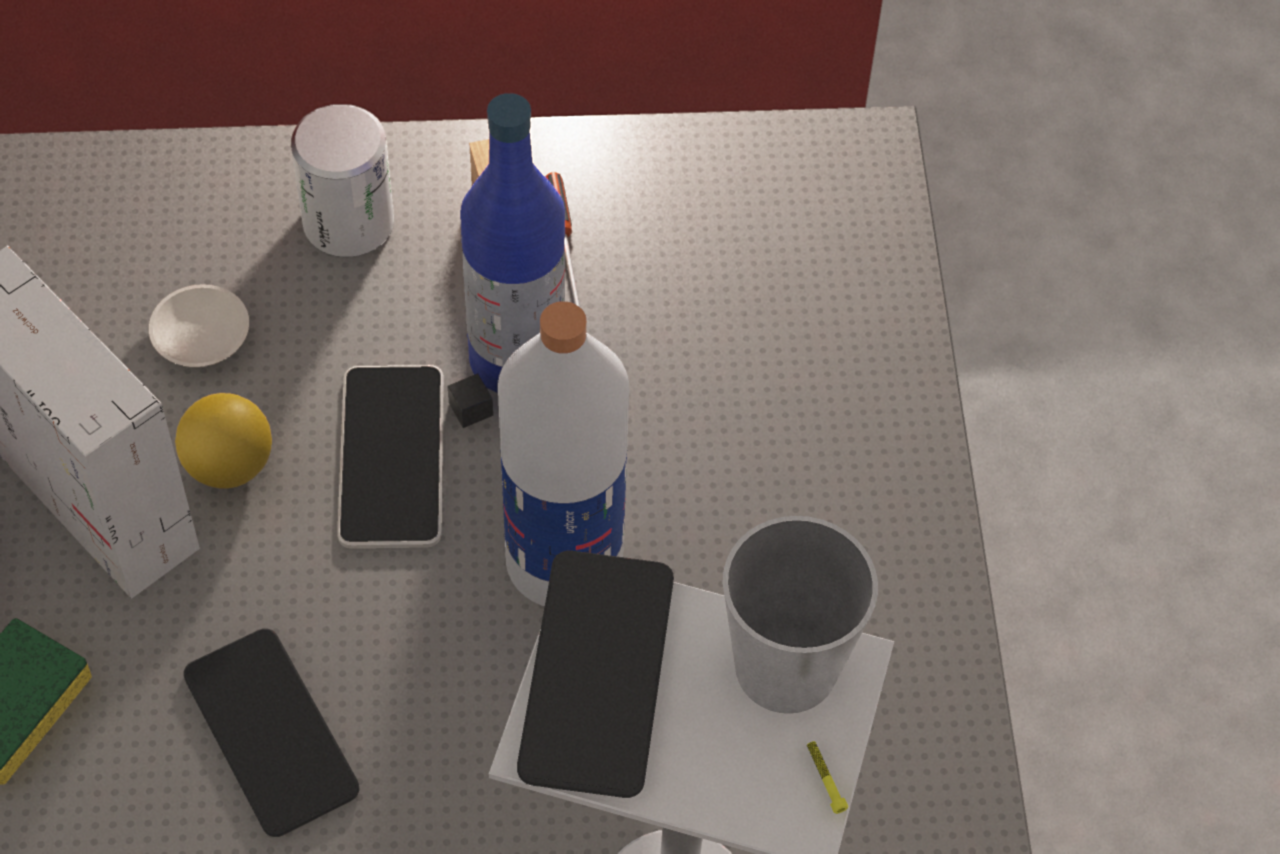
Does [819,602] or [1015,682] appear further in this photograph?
[1015,682]

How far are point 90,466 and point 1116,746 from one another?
53.12 inches

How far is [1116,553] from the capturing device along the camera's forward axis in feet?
8.93

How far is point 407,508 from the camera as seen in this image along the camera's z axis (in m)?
1.82

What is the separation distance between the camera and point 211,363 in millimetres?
1872

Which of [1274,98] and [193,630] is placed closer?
[193,630]

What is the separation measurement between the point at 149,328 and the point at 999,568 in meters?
1.16

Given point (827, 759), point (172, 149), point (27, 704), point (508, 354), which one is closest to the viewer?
point (827, 759)

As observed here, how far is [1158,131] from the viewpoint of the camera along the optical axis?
3.05 m

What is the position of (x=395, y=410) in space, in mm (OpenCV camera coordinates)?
(-189, -13, 1866)

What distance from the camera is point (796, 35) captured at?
2.31m

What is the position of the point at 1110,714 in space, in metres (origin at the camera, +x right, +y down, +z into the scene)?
(0.510, 0.312, 2.614)

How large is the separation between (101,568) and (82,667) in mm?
98

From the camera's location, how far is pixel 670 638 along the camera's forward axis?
142.3 centimetres

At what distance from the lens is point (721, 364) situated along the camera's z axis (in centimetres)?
190.6

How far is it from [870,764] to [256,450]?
0.51 meters

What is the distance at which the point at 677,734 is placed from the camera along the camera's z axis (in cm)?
139.0
